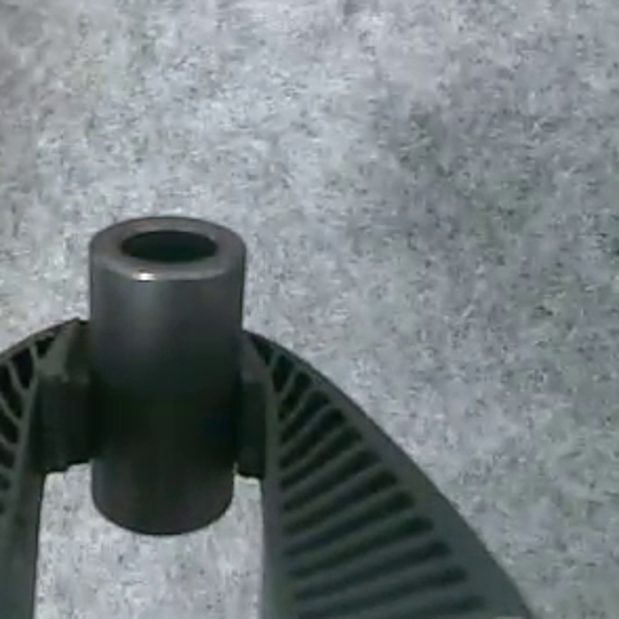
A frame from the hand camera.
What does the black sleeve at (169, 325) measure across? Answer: Around 1.8 cm, I'd say.
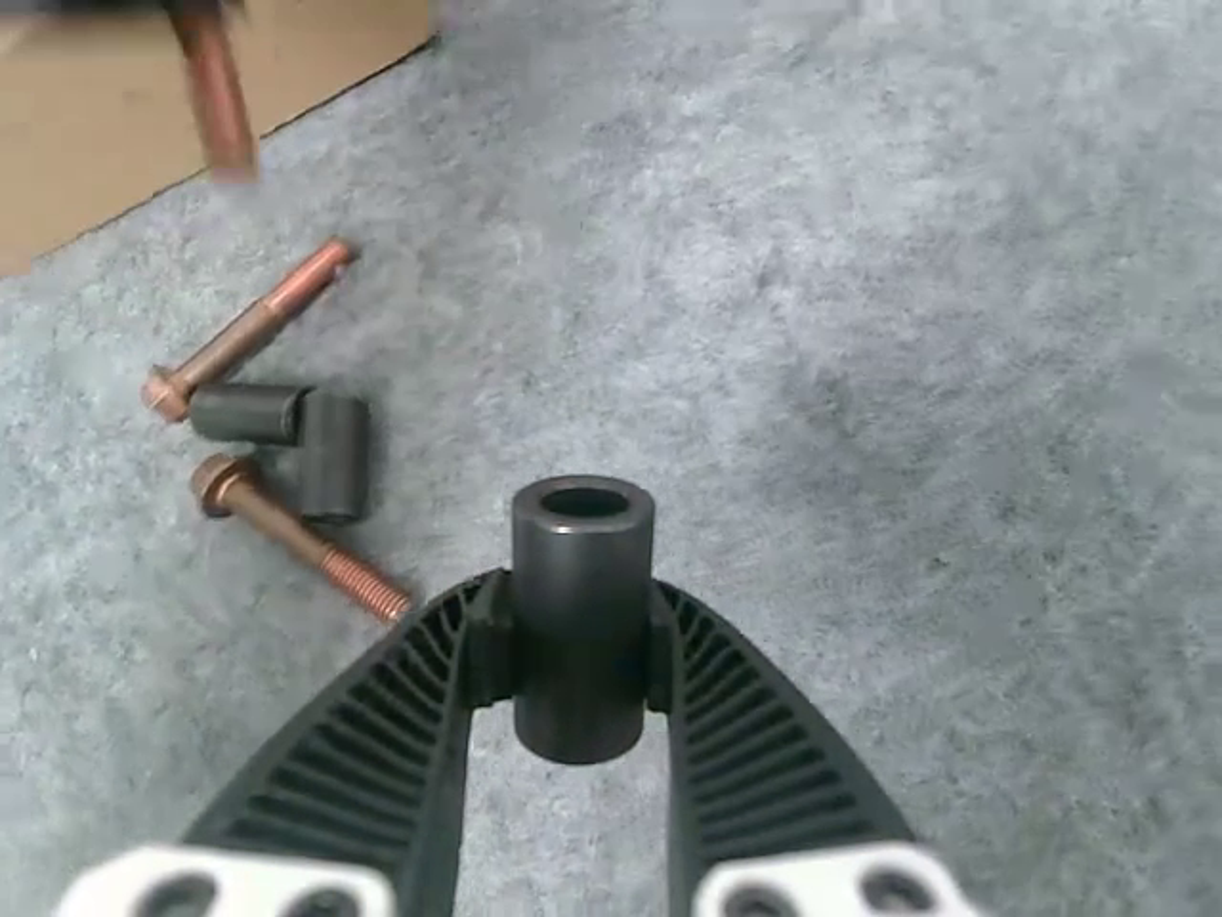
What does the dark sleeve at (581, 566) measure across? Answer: Around 1.8 cm, I'd say.
